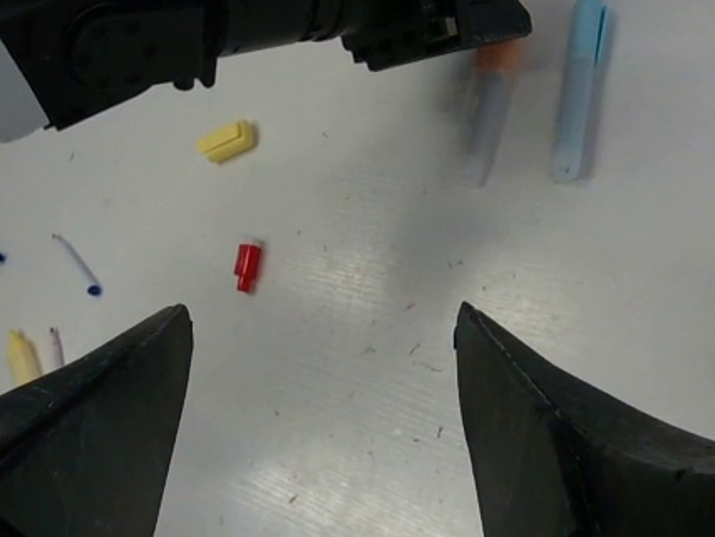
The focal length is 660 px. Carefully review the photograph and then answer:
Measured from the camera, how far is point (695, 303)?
349mm

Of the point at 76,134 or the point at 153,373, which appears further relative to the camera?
the point at 76,134

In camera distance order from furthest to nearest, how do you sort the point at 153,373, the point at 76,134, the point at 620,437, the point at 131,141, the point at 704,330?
the point at 76,134 > the point at 131,141 > the point at 704,330 > the point at 153,373 > the point at 620,437

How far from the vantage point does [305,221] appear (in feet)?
1.556

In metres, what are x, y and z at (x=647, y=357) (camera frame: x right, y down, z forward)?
(0.154, 0.047, 0.354)

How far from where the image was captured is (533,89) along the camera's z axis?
0.418m

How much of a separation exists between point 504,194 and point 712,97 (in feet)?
0.414

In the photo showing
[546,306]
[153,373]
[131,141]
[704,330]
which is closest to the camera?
[153,373]

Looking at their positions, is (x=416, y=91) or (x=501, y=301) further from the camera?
(x=416, y=91)

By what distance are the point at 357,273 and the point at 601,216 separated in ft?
0.520

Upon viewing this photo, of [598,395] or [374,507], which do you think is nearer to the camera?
[598,395]

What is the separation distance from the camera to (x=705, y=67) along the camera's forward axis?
1.224ft

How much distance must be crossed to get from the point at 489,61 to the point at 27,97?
11.18 inches

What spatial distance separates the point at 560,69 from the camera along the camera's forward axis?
41.2cm

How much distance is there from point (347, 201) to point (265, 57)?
0.157m

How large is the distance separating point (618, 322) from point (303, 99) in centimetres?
28.0

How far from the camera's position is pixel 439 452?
1.290ft

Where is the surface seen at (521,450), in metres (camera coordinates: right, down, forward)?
(0.023, 0.025, 0.093)

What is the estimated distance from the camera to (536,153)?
0.407m

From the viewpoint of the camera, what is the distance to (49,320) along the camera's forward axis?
0.574 m

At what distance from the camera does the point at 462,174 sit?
1.396 feet

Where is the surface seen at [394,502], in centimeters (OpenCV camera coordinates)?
(2.2, 14.0, 39.9)

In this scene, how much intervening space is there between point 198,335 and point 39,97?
263mm
